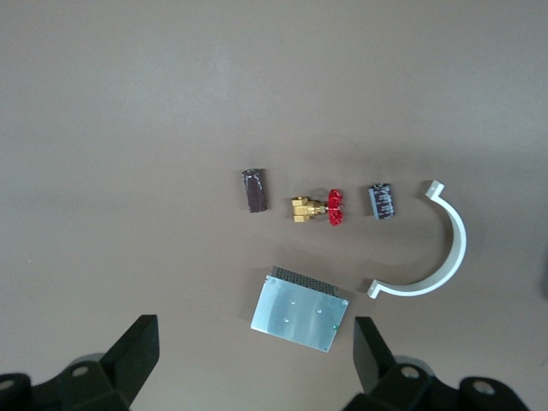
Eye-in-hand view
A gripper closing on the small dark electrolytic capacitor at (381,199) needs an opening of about 3cm.
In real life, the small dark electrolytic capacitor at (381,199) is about 5cm long.
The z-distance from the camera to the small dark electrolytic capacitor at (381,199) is 47cm.
